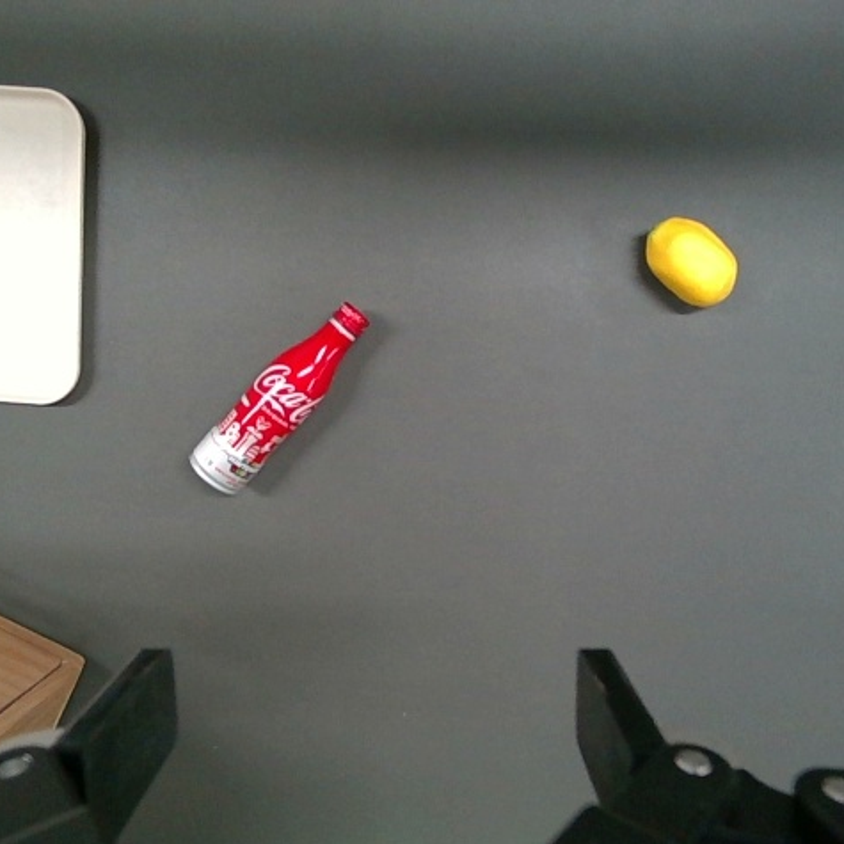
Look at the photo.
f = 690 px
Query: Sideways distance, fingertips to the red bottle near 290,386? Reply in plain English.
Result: Measured sideways from the fingers, the position of the red bottle near 290,386 is 92 millimetres left.
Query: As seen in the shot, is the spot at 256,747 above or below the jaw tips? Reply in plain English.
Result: In the shot, the spot at 256,747 is below the jaw tips.
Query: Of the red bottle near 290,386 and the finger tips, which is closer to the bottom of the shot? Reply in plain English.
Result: The finger tips are closer to the bottom edge than the red bottle near 290,386.
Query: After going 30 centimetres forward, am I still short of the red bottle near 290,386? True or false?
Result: true
